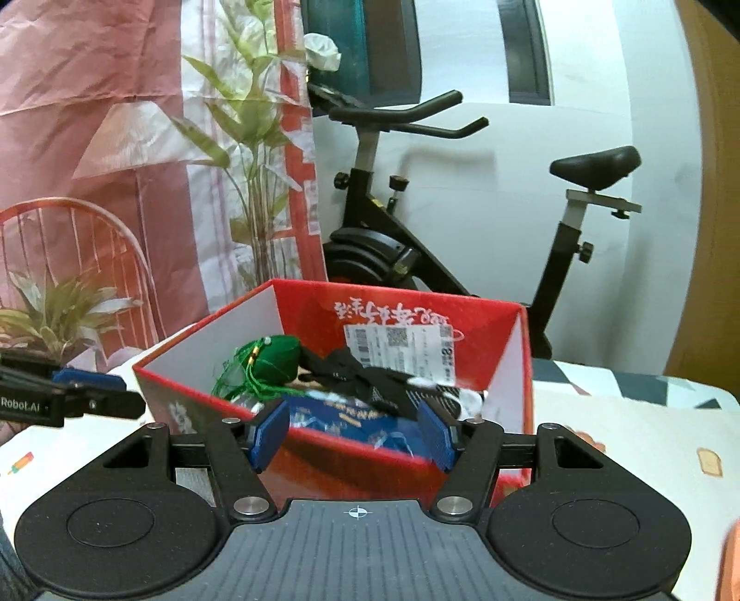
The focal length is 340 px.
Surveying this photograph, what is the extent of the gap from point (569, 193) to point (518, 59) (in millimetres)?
670

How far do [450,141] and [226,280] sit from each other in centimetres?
84.5

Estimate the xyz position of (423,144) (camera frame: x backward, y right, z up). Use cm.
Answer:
(-105.6, 23.8, 60.7)

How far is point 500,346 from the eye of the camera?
0.34 meters

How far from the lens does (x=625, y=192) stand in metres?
0.77

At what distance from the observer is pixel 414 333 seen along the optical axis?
379mm

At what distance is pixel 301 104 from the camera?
2.420 feet

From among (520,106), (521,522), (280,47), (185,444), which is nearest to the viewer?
(521,522)

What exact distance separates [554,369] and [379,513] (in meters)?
0.48

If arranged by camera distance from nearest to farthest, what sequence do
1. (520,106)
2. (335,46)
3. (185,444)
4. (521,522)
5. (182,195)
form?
(521,522) → (185,444) → (182,195) → (520,106) → (335,46)

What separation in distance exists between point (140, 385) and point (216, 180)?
1.606 feet

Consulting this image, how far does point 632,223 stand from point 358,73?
1.23 m

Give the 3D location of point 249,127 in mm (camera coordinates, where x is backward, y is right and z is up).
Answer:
(-637, -225, 421)

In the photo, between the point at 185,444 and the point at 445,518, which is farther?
the point at 185,444

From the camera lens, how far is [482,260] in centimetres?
110.9

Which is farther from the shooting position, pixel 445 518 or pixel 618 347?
pixel 618 347

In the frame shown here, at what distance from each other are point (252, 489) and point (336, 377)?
298mm

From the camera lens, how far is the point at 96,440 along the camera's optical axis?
33.1 cm

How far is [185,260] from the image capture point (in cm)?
58.9

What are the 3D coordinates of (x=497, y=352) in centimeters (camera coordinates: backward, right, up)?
(-34.7, 15.4, -3.2)

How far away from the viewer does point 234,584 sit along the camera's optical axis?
37 mm

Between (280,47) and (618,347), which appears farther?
(618,347)

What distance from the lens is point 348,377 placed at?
1.165 ft
